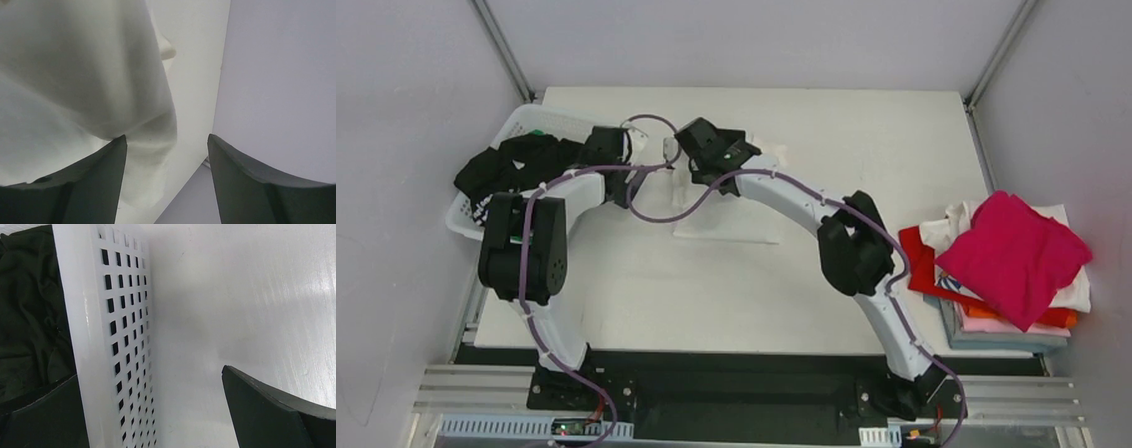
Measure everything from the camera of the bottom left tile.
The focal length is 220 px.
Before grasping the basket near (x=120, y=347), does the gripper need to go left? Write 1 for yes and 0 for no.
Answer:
1
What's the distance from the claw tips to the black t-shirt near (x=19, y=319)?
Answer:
Something like 123 millimetres.
